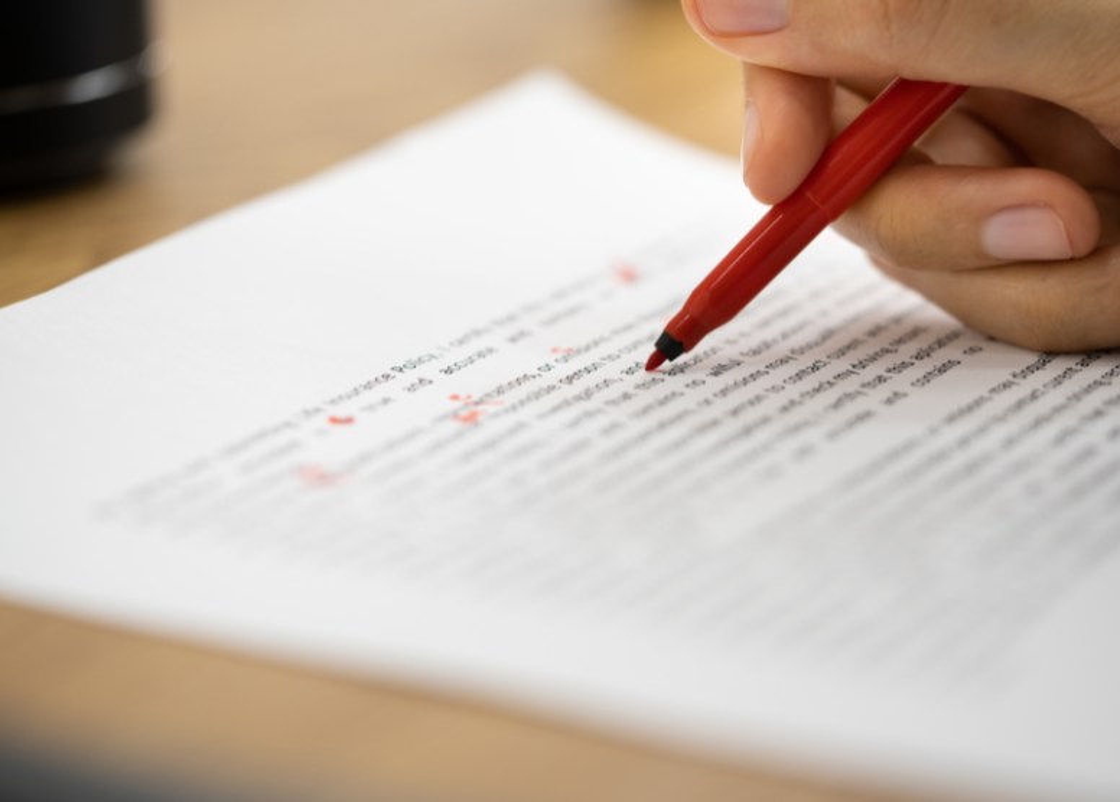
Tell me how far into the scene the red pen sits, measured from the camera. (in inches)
8.5 inches
